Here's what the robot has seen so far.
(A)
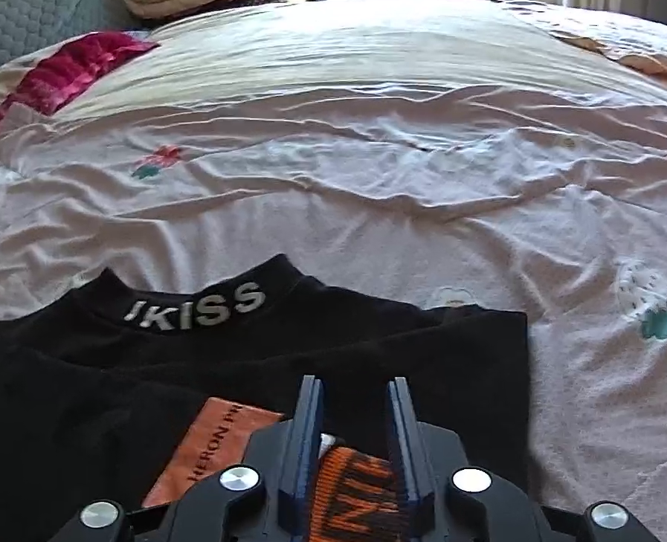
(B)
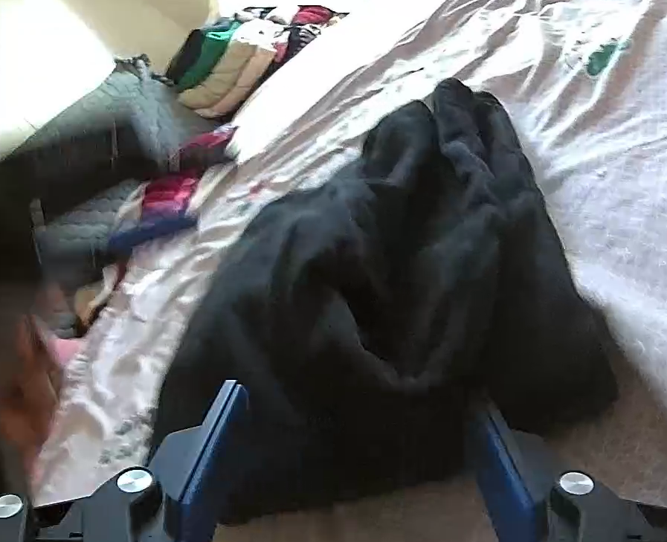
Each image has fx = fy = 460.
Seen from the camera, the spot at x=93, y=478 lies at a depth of 16.6 in.
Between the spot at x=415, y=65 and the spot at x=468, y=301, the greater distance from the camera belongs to the spot at x=415, y=65.
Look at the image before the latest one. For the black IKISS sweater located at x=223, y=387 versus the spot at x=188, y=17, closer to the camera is the black IKISS sweater located at x=223, y=387.
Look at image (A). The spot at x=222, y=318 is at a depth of 10.8 in.
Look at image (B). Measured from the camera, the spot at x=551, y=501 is 2.6 in away.
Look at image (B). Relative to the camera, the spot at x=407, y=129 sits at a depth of 8.7 in.
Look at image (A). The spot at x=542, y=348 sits 8.9 in from the camera.
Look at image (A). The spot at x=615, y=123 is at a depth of 17.1 in.
